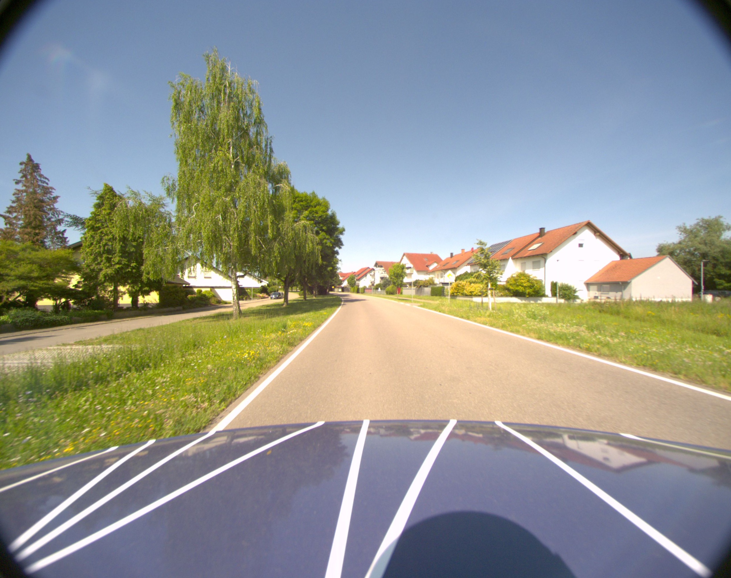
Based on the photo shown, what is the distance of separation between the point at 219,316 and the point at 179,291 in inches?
522

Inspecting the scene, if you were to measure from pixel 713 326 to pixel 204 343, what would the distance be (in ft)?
88.4

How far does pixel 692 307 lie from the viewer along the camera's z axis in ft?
66.2

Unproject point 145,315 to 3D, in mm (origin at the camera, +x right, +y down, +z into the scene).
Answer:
(-20561, 2197, 23826)

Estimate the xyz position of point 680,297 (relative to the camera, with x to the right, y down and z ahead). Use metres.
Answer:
(35.72, 0.60, 29.29)

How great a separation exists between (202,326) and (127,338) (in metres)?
3.26

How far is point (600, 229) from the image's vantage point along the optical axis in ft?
111

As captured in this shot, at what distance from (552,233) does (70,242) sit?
181ft

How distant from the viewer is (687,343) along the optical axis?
1307 cm

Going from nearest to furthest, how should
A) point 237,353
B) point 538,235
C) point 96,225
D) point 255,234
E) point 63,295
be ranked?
point 237,353 < point 255,234 < point 63,295 < point 96,225 < point 538,235

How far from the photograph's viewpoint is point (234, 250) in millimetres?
14923

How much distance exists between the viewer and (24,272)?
1623 cm

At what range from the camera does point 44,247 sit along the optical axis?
69.6 ft

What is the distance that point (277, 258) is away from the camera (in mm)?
16587

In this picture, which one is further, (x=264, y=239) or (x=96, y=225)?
(x=96, y=225)

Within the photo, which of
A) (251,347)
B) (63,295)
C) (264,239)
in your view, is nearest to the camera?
(251,347)

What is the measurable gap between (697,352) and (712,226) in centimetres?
6022

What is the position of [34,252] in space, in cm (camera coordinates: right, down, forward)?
(-2464, -291, 1904)

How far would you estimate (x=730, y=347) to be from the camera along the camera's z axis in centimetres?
1306

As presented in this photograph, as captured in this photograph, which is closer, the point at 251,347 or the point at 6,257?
the point at 251,347

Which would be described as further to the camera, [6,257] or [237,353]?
[6,257]

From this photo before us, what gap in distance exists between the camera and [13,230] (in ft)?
64.9

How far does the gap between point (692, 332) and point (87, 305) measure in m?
45.5
